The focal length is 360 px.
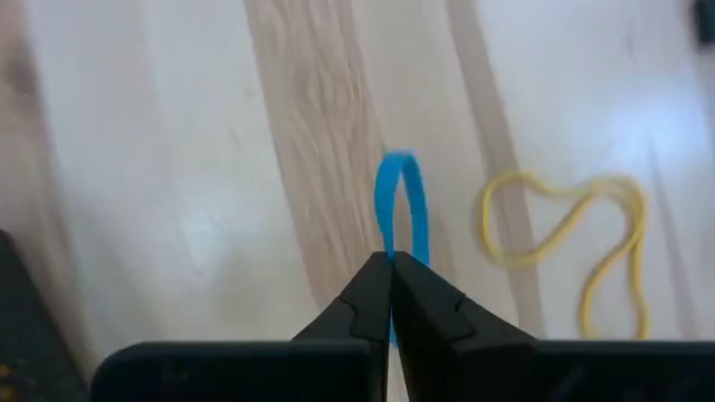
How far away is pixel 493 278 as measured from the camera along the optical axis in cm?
16.4

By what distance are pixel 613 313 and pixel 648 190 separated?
62mm

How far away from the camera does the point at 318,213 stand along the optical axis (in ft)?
0.515

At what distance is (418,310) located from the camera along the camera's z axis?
73 mm

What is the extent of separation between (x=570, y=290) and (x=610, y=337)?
3.0 cm

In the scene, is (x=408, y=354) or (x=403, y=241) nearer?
(x=408, y=354)

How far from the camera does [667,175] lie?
176mm

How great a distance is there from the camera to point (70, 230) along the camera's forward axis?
146mm

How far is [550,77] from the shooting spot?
172mm

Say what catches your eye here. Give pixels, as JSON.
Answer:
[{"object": "blue rubber band", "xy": [401, 207]}]

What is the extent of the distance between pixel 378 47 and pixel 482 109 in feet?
0.183

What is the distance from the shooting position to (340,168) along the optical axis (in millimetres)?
159

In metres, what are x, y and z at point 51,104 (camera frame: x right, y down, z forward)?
(-0.127, -0.041, 0.148)

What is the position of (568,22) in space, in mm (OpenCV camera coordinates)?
(101, -88, 174)

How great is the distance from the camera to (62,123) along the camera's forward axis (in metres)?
0.148

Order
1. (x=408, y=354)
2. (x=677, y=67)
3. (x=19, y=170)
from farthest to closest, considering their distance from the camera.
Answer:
(x=677, y=67) > (x=19, y=170) > (x=408, y=354)

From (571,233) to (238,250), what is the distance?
15.2 cm

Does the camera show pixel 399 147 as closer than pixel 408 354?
No
